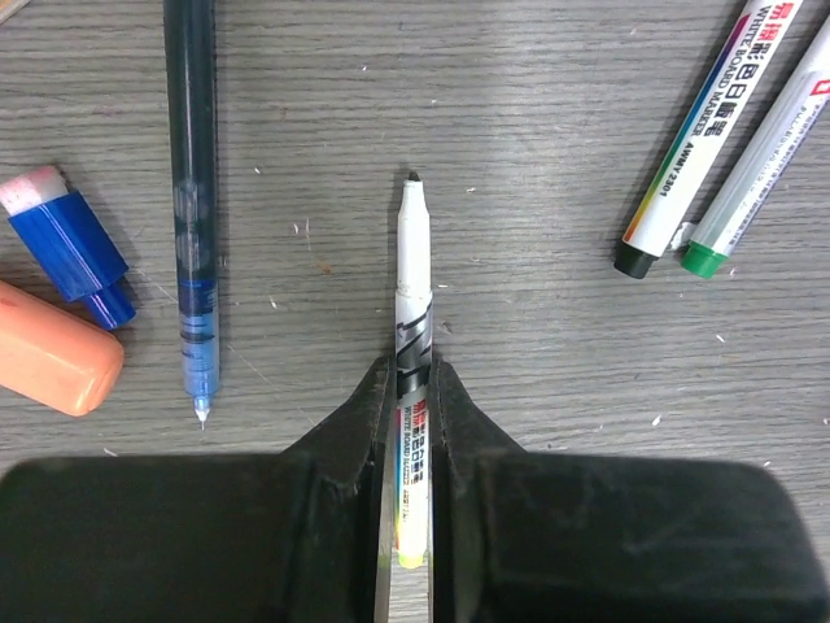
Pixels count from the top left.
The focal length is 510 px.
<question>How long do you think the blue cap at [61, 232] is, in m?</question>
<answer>0.033 m</answer>
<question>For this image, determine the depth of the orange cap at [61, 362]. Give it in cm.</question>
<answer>12.4 cm</answer>
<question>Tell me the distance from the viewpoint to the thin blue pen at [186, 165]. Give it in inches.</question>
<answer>4.6 in</answer>
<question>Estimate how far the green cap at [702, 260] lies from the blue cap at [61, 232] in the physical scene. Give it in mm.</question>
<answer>161 mm</answer>
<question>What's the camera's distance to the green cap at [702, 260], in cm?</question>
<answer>13.5 cm</answer>
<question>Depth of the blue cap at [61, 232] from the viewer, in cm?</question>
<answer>11.8 cm</answer>
